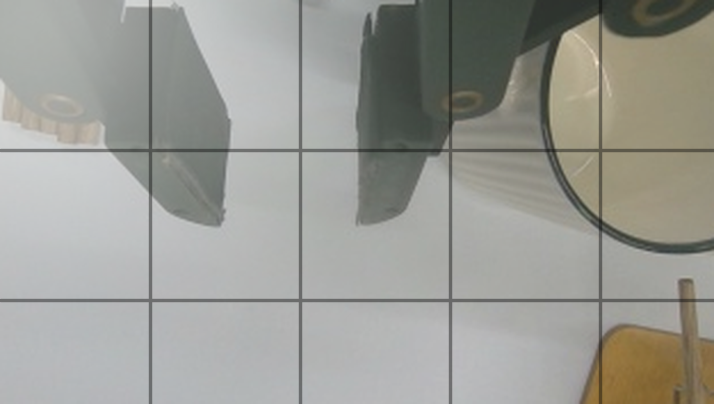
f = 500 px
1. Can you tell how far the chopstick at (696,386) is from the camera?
Maybe 0.173 metres.
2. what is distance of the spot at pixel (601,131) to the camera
That's 0.224 metres.
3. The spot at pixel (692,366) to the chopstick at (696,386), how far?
Roughly 0.008 metres in a straight line.
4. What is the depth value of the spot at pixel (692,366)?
I'd say 0.172 metres.
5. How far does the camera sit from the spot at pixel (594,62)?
Roughly 0.221 metres.
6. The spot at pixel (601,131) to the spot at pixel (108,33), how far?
Approximately 0.210 metres.
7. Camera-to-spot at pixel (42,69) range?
Around 0.061 metres.
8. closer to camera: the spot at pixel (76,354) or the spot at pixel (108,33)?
The spot at pixel (108,33), by the look of it.
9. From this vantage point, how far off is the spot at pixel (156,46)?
Estimated at 0.074 metres.
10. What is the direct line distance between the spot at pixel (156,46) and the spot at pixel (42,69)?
About 0.018 metres.
